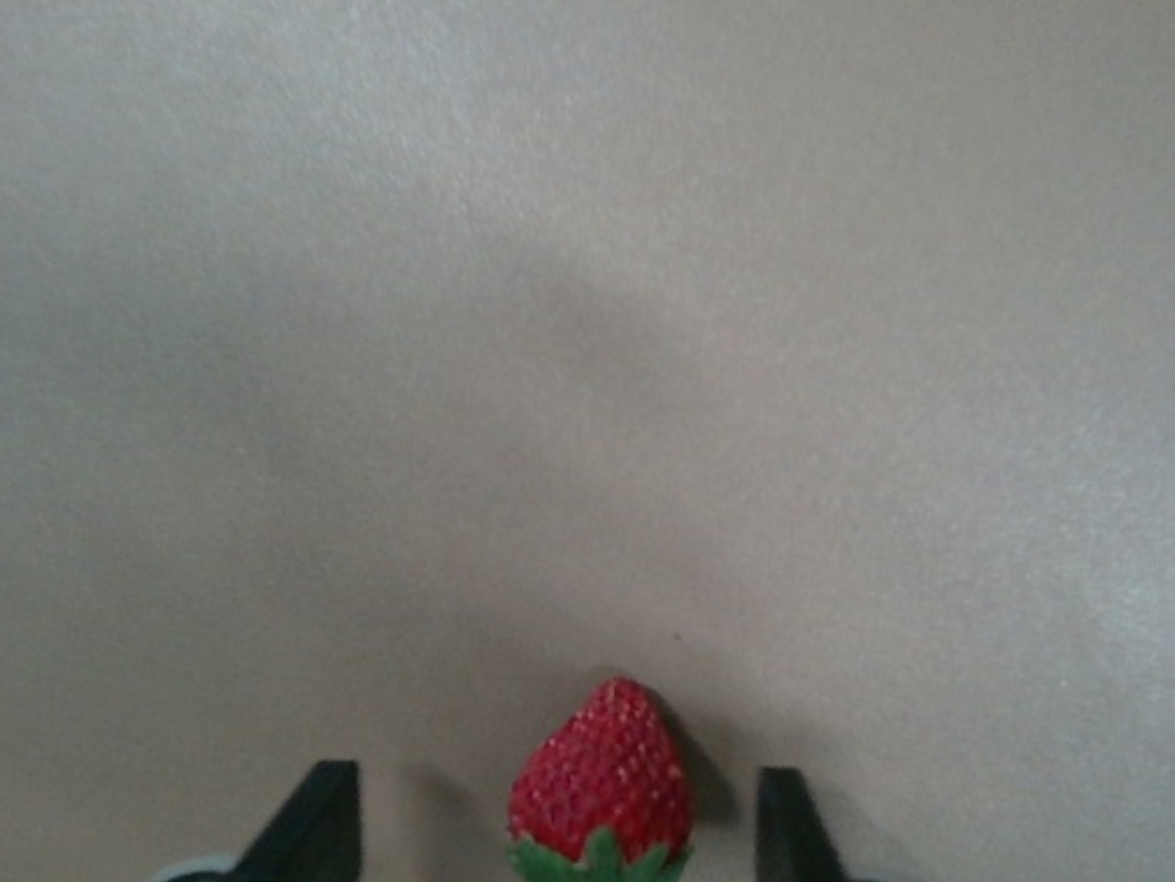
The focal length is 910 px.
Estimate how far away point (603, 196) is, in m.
0.157
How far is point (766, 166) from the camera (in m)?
0.153
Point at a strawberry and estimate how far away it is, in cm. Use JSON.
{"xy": [599, 799], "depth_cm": 14.0}
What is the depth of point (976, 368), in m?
0.152
